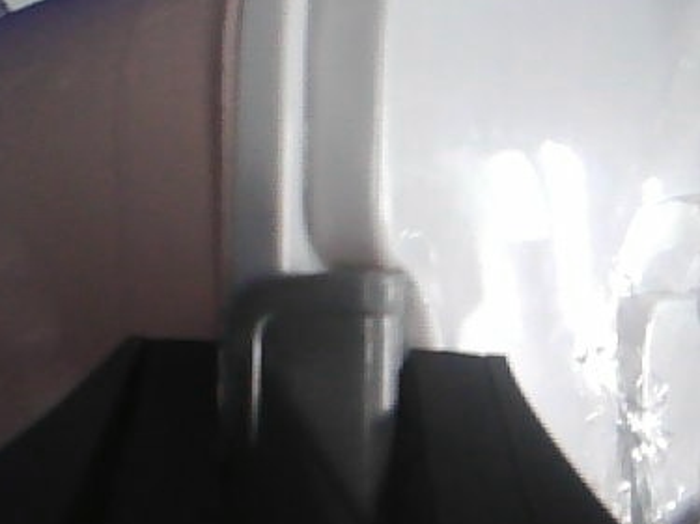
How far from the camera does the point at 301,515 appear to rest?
0.097 m

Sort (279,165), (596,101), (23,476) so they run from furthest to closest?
1. (596,101)
2. (279,165)
3. (23,476)

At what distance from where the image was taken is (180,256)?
0.412 ft

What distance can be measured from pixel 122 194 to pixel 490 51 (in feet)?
0.193

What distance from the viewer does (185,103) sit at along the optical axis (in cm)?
12.7

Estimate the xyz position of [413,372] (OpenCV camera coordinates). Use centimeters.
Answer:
(0.7, 1.3, 10.7)

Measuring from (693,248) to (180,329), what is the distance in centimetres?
11.9

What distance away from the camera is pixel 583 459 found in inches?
6.59

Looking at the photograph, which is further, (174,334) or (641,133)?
(641,133)

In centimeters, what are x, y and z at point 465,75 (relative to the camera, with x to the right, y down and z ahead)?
(1.7, -2.7, 13.4)

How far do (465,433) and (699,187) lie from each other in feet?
0.410

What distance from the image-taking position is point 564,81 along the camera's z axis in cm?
15.8

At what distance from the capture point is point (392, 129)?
0.123 m

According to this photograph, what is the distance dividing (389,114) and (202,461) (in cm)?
5.4

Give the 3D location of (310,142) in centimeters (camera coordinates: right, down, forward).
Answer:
(-0.5, -1.6, 11.9)

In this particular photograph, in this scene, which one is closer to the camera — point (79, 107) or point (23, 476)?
point (23, 476)

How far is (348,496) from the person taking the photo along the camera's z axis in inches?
3.94

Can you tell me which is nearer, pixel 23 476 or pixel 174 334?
pixel 23 476

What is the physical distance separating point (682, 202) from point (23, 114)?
0.130 metres

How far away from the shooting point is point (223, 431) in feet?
0.325

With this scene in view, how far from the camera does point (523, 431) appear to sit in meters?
0.098

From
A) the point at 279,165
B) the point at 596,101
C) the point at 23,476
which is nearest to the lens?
the point at 23,476
